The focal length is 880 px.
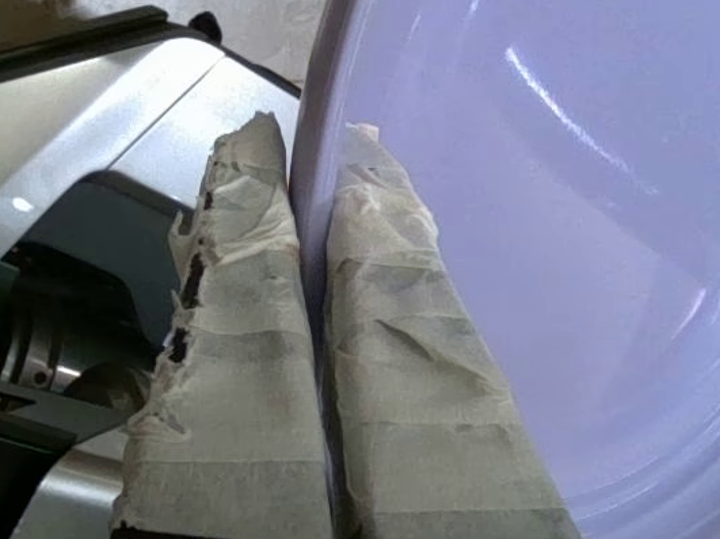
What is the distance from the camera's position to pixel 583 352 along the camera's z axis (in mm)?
193

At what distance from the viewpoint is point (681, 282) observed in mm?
202

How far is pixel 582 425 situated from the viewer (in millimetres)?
194

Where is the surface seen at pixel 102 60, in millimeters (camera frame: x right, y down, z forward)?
(-137, -112, 452)

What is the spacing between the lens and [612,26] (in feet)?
0.577

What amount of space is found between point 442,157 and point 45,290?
44.5 cm

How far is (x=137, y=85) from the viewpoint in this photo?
464 mm

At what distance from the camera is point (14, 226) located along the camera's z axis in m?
0.451

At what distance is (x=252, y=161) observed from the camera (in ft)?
0.416

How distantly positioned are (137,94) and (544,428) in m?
0.342

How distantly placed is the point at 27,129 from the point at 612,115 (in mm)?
345

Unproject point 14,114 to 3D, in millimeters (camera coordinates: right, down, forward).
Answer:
(-181, -81, 439)

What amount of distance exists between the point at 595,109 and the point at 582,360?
5.2 cm

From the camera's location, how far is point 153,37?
1.523 feet

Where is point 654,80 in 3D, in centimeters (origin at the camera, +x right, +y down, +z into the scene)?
(5.8, -3.8, 18.5)

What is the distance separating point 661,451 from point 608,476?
0.046ft

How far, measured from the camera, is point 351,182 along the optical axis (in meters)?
0.125
